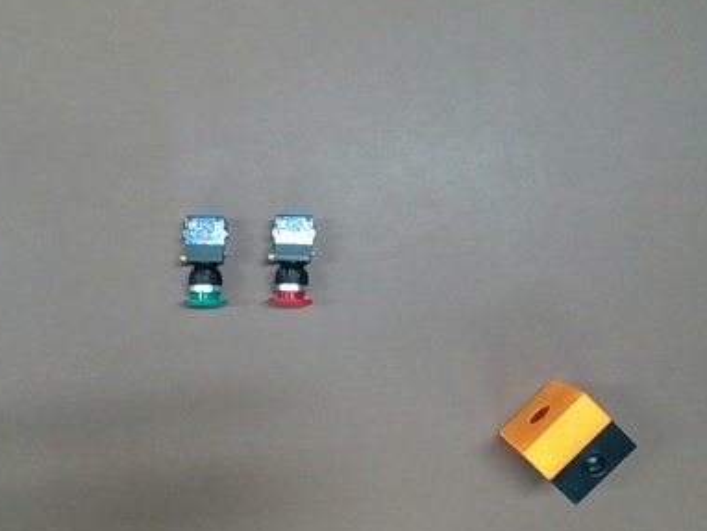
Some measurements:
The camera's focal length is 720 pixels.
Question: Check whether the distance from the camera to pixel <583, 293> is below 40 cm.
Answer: Nope.

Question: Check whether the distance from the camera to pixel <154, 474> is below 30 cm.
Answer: Nope.

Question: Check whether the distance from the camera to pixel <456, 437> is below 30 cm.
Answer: Nope.

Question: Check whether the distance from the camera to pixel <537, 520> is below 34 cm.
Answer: Nope.

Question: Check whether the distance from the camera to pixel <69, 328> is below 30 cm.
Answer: Nope.

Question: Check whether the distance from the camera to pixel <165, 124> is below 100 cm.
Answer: Yep.

